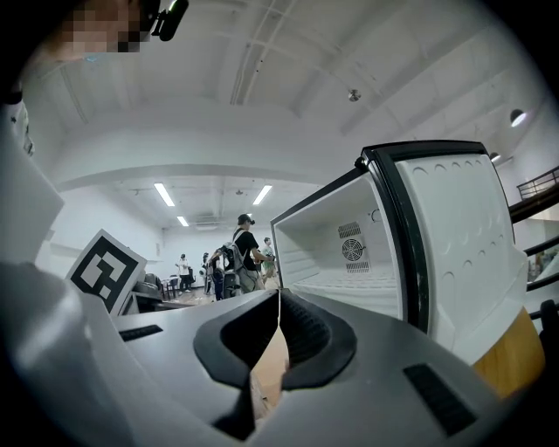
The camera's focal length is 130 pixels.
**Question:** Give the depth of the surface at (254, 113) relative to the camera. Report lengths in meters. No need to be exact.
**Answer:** 1.73 m.

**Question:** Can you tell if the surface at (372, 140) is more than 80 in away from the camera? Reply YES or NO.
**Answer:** YES.

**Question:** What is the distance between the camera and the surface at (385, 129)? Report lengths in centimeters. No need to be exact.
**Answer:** 235 cm.

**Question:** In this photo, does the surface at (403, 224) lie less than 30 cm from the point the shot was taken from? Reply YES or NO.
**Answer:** YES.

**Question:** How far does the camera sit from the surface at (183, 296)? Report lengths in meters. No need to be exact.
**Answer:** 3.35 m.

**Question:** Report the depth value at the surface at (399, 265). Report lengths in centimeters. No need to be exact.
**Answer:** 15 cm.

